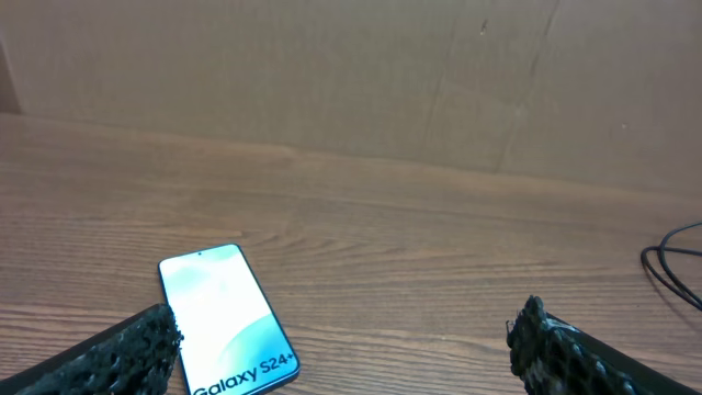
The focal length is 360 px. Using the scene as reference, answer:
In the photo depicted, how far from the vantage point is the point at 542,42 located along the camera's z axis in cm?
54.9

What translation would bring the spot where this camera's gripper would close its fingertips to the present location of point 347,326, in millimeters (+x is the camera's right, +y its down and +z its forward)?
(-3, 76, 209)

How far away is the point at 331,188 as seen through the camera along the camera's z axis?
506 mm

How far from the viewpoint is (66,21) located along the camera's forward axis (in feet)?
1.689

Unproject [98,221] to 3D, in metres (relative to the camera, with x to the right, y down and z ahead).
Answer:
(-0.270, 0.024, 0.376)

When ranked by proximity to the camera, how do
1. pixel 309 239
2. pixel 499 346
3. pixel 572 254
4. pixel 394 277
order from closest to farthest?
1. pixel 499 346
2. pixel 394 277
3. pixel 309 239
4. pixel 572 254

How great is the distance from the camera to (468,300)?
350 millimetres

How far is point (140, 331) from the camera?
0.264 ft

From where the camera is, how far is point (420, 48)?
550 mm

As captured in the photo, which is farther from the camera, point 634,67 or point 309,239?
point 634,67

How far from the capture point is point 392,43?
544 millimetres

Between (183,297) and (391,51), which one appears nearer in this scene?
(183,297)

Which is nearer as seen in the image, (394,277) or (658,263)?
(394,277)

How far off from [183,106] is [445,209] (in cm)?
44.6

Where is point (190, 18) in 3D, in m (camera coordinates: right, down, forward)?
(-0.238, -0.265, 0.519)

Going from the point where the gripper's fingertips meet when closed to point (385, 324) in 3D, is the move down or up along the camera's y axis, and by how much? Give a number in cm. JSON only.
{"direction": "down", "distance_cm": 7.6}

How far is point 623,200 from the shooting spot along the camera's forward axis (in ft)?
2.009

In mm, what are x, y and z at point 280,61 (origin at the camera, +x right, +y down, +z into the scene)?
(-111, -211, 552)

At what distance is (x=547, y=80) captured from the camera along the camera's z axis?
0.577m

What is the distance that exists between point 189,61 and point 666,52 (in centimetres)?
75.1

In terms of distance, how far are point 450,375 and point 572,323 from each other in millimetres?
152

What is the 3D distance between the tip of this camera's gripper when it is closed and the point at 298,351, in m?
0.204

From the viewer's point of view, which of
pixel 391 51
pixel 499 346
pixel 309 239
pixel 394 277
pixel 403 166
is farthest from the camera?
pixel 403 166

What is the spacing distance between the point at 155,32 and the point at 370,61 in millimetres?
325

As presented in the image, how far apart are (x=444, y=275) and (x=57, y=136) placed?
58.9cm

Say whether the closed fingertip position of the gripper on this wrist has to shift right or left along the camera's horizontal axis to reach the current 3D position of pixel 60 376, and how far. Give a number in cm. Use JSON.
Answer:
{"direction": "left", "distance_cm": 4.9}

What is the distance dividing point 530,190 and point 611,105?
202 millimetres
